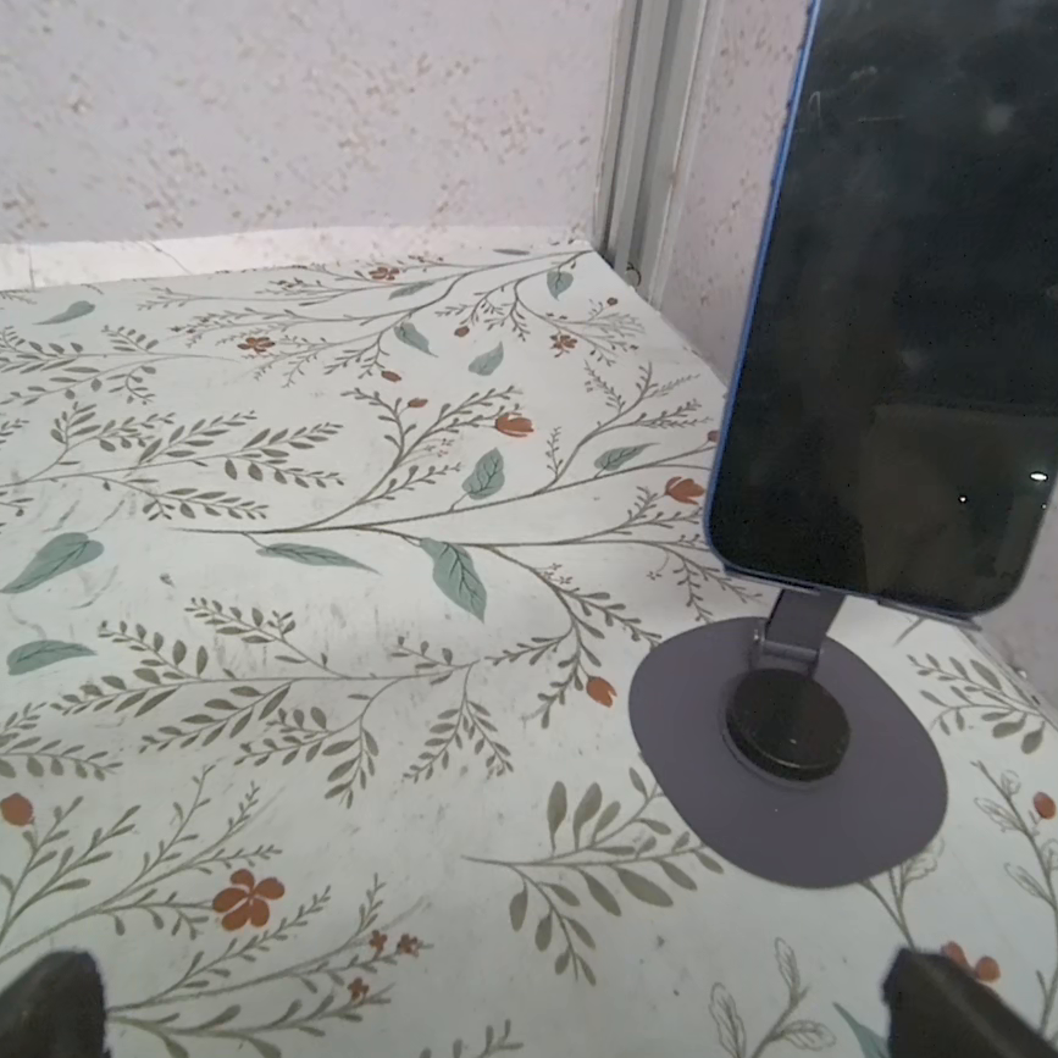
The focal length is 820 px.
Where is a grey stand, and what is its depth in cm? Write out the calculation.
Location: (796, 764)
Edges: (709, 625), (868, 877)
Size in the image = √((868 − 709)² + (877 − 625)²) = 298 px
Real size ≈ 8.0 cm
Depth = focal length × real size / size in the image = 820 × 8.0 / 298 = 22.0 cm
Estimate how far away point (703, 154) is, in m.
0.465
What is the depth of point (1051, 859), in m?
0.210
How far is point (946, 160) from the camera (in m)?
0.158
